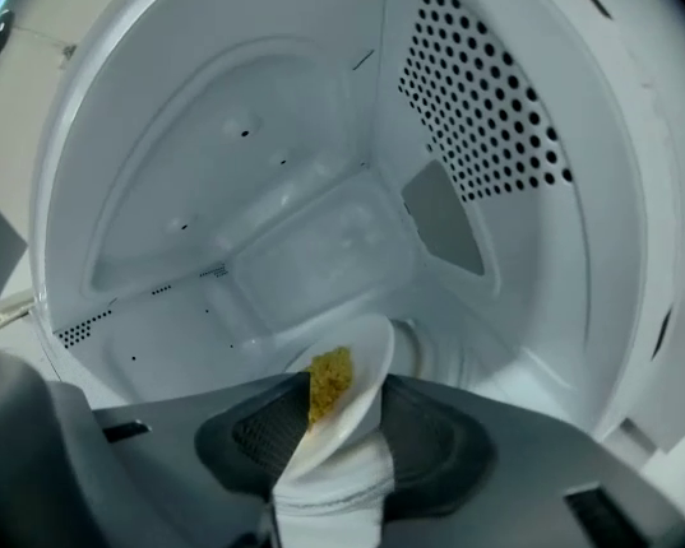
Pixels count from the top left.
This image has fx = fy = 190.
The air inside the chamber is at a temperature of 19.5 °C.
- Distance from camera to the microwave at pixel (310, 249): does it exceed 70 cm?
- No.
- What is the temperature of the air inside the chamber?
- The air inside the chamber is at 19.5 °C.
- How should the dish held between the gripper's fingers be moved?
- Keep it level and move it slowly so that what is on it doesn't spill.
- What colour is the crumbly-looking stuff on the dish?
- It is yellow.
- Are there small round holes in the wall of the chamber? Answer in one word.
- Yes
